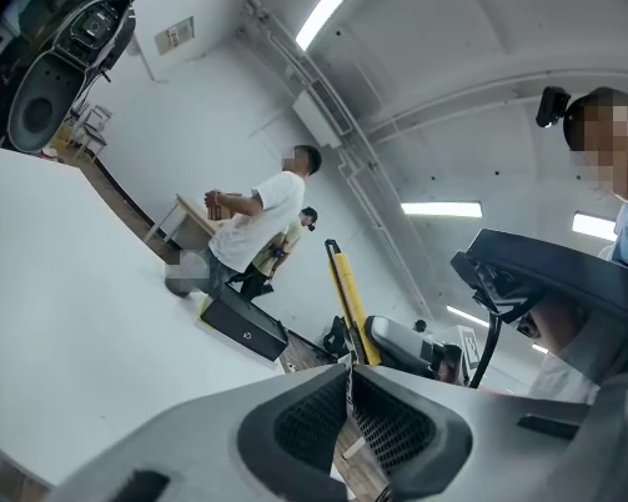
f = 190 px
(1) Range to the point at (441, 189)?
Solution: Roughly 264 centimetres
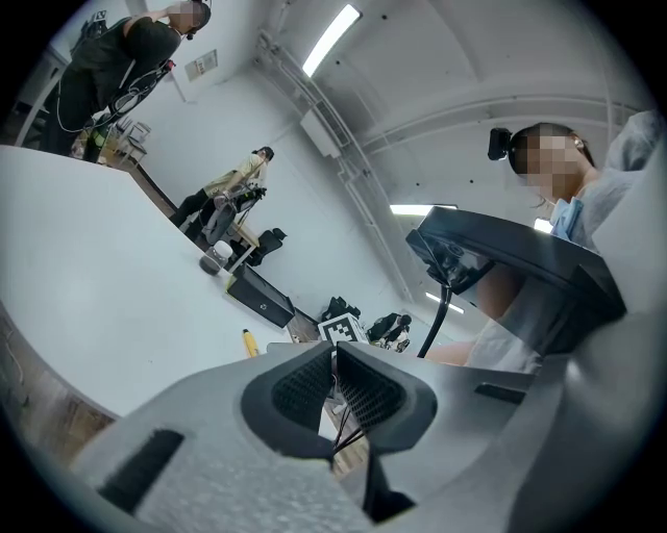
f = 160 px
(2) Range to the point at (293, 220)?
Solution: Roughly 311 centimetres
